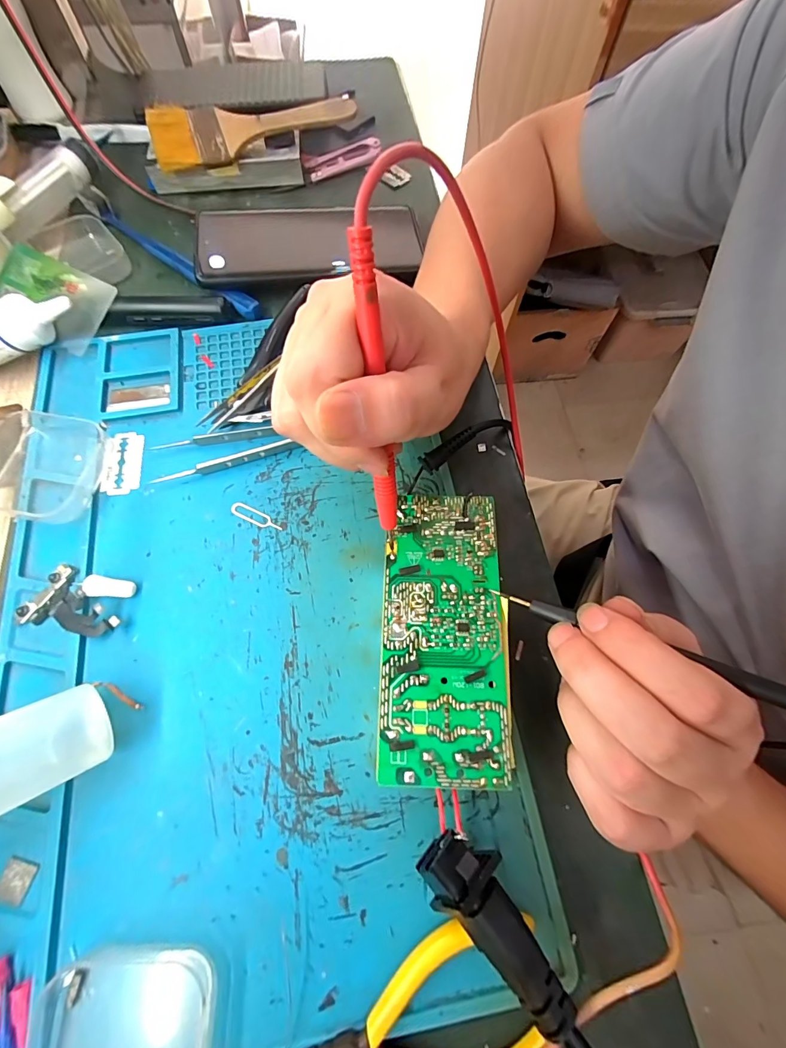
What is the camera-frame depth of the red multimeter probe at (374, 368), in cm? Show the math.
Edges: (359, 226), (390, 531)
Physical span parallel to the image plane ≈ 11.7 cm
Span in the image = sqrt((390 - 359)^2 + (531 - 226)^2) = 307 px
Focal length ≈ 400 px
Distance from the camera = focal length * physical span / span in the image = 400 * 11.7 / 307 = 15.2 cm
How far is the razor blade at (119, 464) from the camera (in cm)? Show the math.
Edges: (126, 432), (118, 496)
Physical span parallel to the image plane ≈ 3.9 cm
Span in the image = sqrt((126 - 118)^2 + (496 - 432)^2) = 64 px
Distance from the camera = focal length * physical span / span in the image = 400 * 3.9 / 64 = 24.4 cm
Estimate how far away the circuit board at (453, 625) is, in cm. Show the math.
Edges: (445, 496), (445, 789)
Physical span parallel to the image plane ≈ 14.7 cm
Span in the image = 789 - 496 = 293 px
Distance from the camera = focal length * physical span / span in the image = 400 * 14.7 / 293 = 20.1 cm
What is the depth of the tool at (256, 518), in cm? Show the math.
Edges: (231, 506), (282, 530)
Physical span parallel to the image plane ≈ 3.3 cm
Span in the image = sqrt((282 - 231)^2 + (530 - 506)^2) = 56 px
Distance from the camera = focal length * physical span / span in the image = 400 * 3.3 / 56 = 23.6 cm
